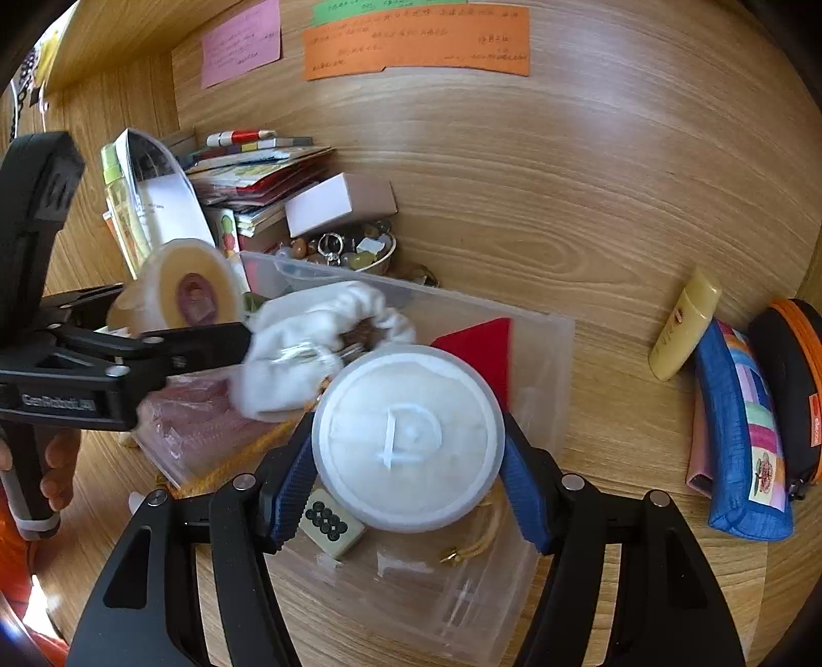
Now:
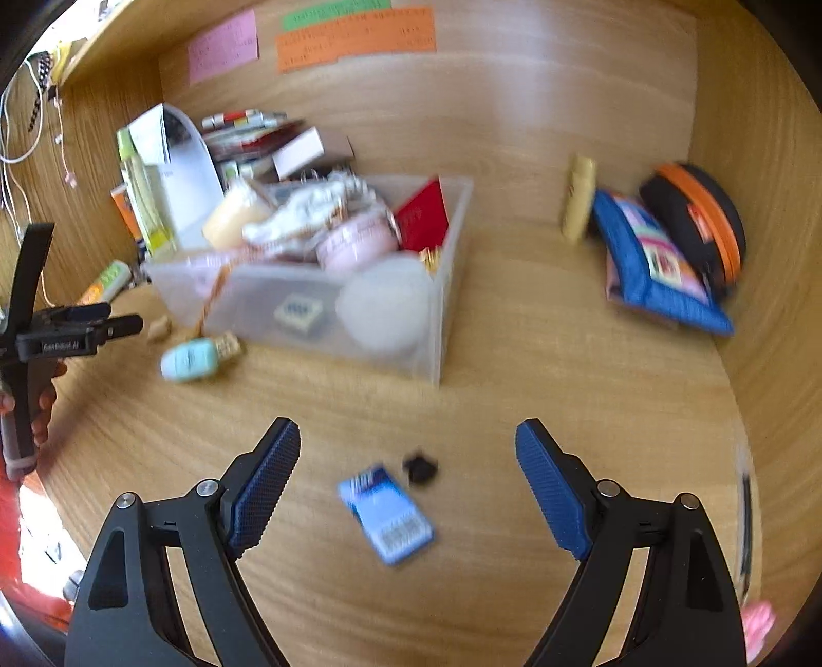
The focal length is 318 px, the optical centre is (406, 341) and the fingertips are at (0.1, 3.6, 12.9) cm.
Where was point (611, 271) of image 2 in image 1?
[701, 448]
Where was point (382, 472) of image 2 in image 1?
out of view
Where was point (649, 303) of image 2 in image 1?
[731, 530]
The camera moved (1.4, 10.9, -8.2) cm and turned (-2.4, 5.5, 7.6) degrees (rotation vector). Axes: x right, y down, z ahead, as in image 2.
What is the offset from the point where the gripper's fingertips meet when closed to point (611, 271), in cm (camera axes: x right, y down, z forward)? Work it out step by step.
Same point in image 1: (701, 448)
Lens distortion: too large to triangulate
Estimated depth ≈ 24.9 cm
Right of the camera ≈ 19.3 cm
Down from the camera ≈ -6.6 cm
Offset = (right, down, depth) - fingertips = (19.3, -6.6, 24.9) - (0.1, 3.6, 12.9) = (19.2, -10.2, 12.0) cm
If I closed now, would that point be between the fingertips? no
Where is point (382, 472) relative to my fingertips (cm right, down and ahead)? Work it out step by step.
Same point in image 1: out of view, so can't triangulate
Estimated depth ≈ 15.1 cm
Right of the camera ≈ -1.2 cm
Down from the camera ≈ 6.6 cm
Offset = (right, down, depth) - fingertips = (-1.2, 6.6, 15.1) - (0.1, 3.6, 12.9) = (-1.3, 3.0, 2.2) cm
If I closed now, would that point be between the fingertips? no
